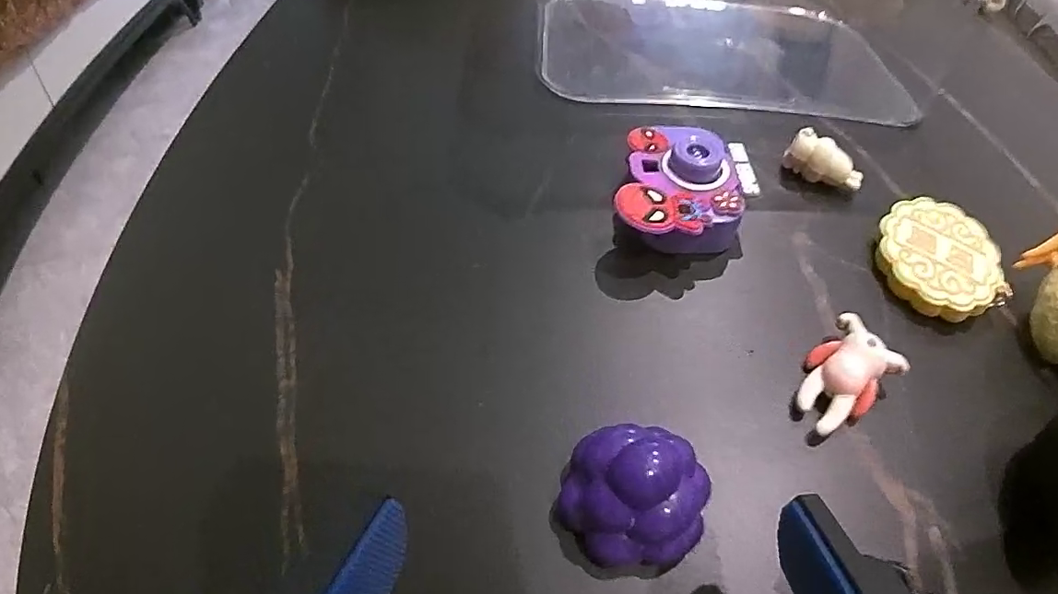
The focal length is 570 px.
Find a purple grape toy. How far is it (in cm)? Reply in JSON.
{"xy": [636, 487], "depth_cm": 12.8}
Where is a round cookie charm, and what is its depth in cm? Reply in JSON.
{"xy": [938, 259], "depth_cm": 19.2}
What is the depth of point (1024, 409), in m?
0.174
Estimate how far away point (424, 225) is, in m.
0.207
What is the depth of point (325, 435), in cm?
16.0
